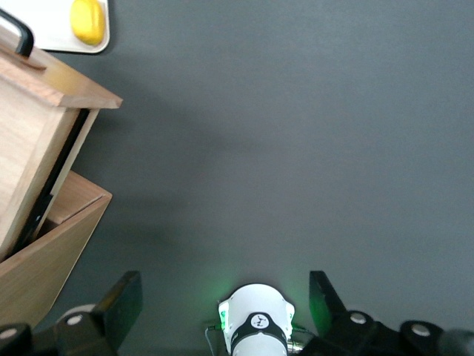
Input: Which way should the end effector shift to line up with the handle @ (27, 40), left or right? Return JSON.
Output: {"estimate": "left"}
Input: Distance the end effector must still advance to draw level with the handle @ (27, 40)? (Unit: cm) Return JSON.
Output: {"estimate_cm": 15.8}
